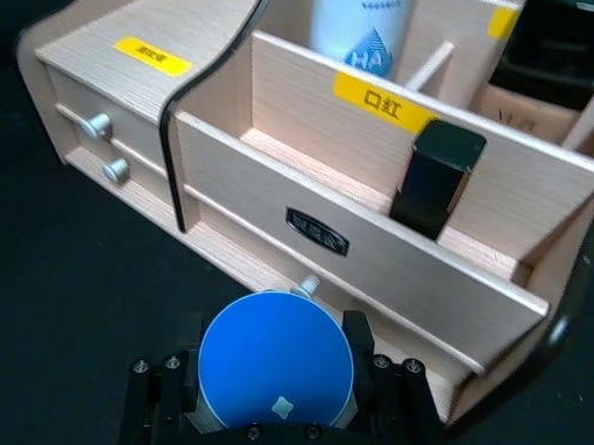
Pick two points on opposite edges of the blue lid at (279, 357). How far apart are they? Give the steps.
Physical size ≈ 4.6 cm
Edges: (199, 360), (350, 356)
Apparent size = √((350 − 199)² + (360 − 356)²) = 151 px
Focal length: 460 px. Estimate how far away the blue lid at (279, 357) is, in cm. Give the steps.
Distance from the camera = focal length × physical size / apparent size = 460 × 4.6 / 151 = 14.0 cm
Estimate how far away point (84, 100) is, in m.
0.255
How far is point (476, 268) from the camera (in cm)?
15.0
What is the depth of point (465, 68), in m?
0.228
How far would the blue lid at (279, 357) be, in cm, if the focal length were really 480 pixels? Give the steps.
Distance from the camera = focal length × physical size / apparent size = 480 × 4.6 / 151 = 14.6 cm
